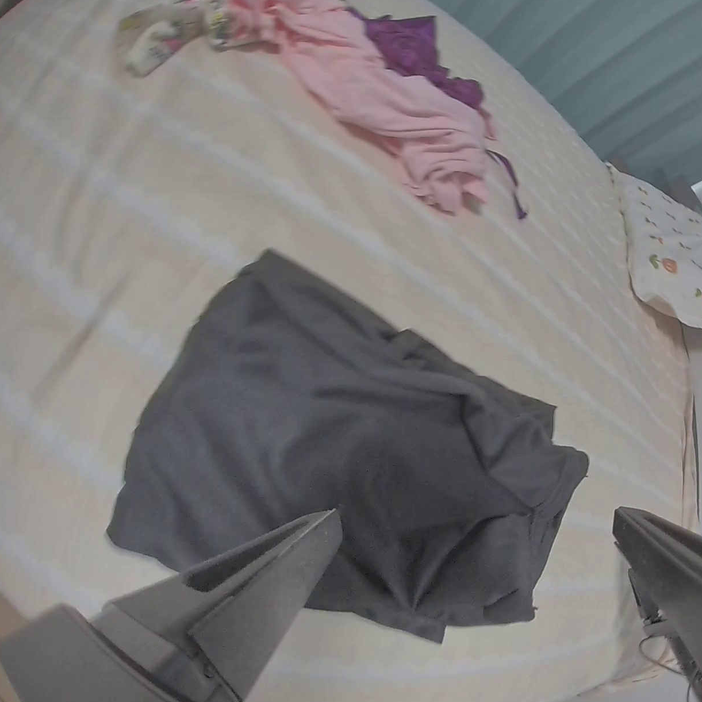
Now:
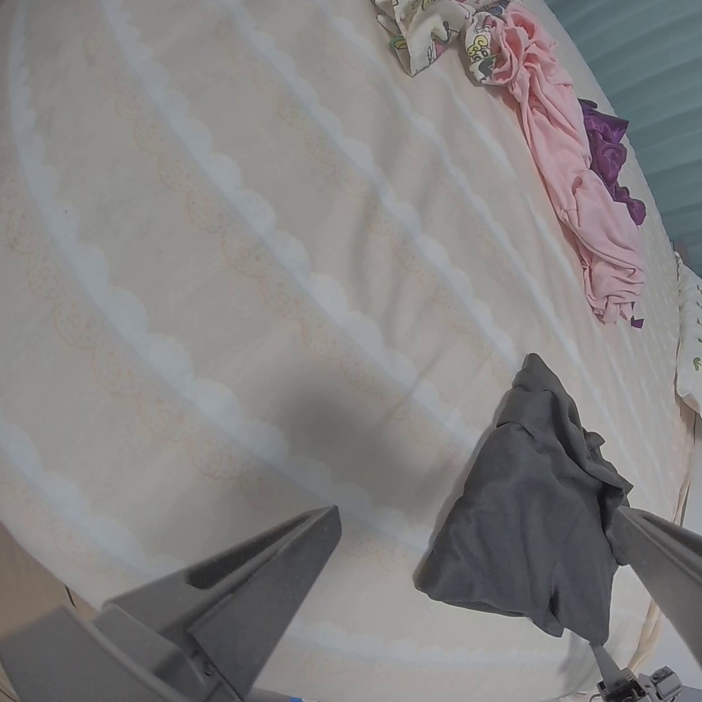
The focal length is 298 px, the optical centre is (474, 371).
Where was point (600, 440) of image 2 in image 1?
[418, 338]
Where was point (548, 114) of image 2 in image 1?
[312, 39]
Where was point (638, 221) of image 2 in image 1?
[469, 99]
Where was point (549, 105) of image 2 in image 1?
[308, 31]
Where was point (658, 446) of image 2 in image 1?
[622, 361]
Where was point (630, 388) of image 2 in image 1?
[534, 289]
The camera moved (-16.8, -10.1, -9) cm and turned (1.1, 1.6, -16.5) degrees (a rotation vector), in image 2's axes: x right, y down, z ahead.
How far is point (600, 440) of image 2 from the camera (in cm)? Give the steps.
In image 1: (418, 338)
Lens distortion: too large to triangulate
Depth by eye ~ 29.3 cm
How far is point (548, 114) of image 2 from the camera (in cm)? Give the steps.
In image 1: (312, 39)
Lens distortion: too large to triangulate
Depth by eye ~ 29.3 cm
